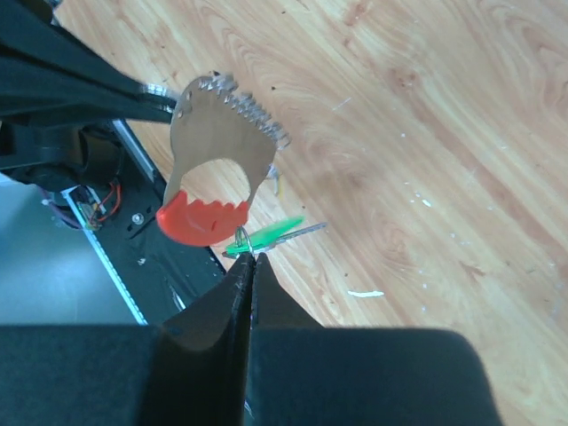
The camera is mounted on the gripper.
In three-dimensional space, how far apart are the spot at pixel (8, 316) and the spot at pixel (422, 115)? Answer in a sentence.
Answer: The segment joining the spot at pixel (8, 316) and the spot at pixel (422, 115) has a length of 59.7 centimetres.
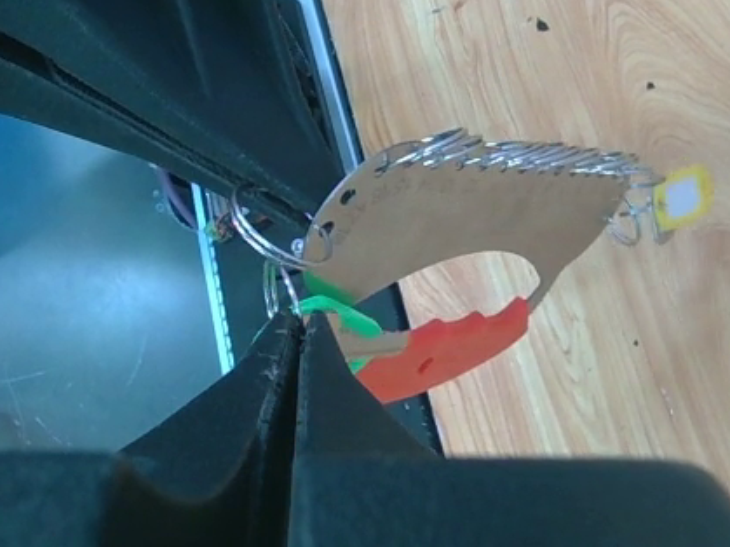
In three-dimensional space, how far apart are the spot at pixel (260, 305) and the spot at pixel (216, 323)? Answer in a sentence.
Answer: The segment joining the spot at pixel (260, 305) and the spot at pixel (216, 323) has a length of 3.6 centimetres.
